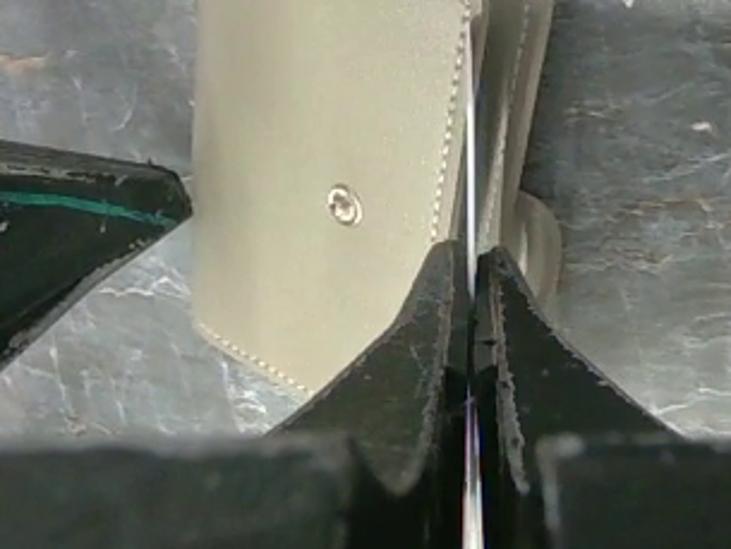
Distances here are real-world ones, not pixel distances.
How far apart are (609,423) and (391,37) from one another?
0.103 metres

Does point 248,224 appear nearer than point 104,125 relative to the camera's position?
Yes

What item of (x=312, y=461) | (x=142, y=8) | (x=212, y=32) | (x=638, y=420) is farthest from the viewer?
(x=142, y=8)

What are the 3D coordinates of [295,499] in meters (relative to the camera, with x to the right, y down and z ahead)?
(-0.002, 0.008, 0.035)

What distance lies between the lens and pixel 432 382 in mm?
94

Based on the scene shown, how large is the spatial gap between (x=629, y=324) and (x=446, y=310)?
77 mm

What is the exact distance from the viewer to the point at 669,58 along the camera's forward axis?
157 mm

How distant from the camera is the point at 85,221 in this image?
214 mm

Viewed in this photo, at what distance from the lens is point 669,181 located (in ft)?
0.544

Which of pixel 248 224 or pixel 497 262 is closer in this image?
pixel 497 262

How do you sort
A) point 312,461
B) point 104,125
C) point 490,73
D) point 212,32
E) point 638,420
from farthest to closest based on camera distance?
point 104,125, point 212,32, point 490,73, point 638,420, point 312,461

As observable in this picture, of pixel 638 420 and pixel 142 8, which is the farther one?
pixel 142 8

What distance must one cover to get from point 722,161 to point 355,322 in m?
0.081

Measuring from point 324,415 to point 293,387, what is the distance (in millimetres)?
133

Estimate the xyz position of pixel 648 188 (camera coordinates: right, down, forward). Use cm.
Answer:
(5.2, -1.6, 16.9)

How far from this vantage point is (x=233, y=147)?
0.207 meters

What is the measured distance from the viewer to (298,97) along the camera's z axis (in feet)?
0.616

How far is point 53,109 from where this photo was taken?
26.8 cm

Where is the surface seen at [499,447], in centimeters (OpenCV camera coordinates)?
(1.1, 1.4, 7.9)

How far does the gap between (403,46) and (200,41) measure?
5.7 centimetres

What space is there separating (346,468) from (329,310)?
6.51 inches

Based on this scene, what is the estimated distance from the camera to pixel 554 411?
0.281 feet

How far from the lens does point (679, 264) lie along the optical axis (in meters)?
0.171
